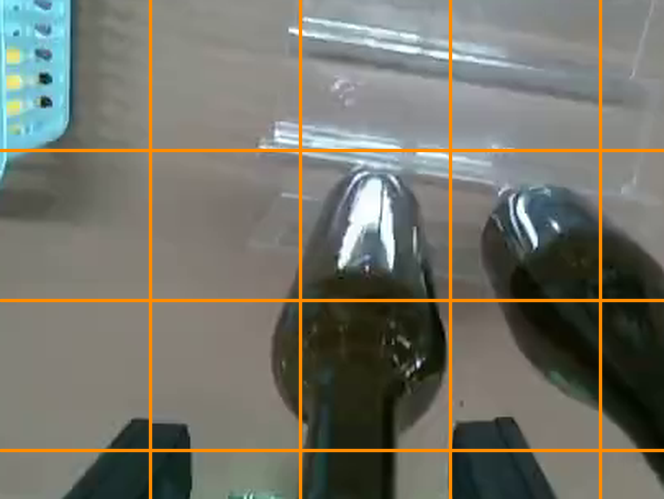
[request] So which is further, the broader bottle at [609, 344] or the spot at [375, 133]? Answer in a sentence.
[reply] When the broader bottle at [609, 344] and the spot at [375, 133] are compared by camera distance, the farther is the spot at [375, 133].
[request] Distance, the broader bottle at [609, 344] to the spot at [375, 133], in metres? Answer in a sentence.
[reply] Going straight from the broader bottle at [609, 344] to the spot at [375, 133] covers 0.356 metres.
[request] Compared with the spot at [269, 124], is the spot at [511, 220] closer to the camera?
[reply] yep
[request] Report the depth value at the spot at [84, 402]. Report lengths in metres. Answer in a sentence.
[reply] The spot at [84, 402] appears at a camera distance of 0.685 metres.
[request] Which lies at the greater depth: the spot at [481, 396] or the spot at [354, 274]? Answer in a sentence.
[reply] Between the spot at [481, 396] and the spot at [354, 274], the more distant from the lens is the spot at [481, 396].
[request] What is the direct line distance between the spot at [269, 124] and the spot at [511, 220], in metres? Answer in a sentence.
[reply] The distance of the spot at [269, 124] from the spot at [511, 220] is about 0.269 metres.
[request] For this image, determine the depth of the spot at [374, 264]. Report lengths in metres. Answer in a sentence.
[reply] The z-distance from the camera to the spot at [374, 264] is 0.267 metres.
